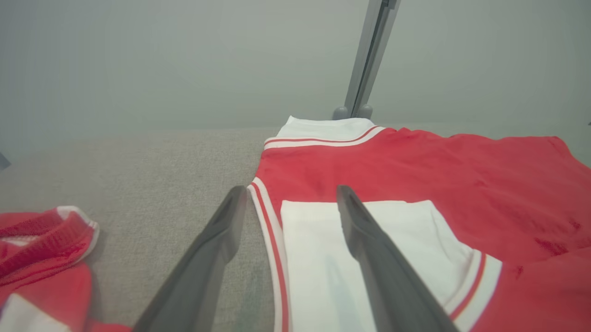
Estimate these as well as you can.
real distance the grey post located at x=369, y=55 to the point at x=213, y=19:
35.1 cm
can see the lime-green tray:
no
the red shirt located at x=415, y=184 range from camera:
21.1 cm
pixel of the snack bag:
snack bag not visible
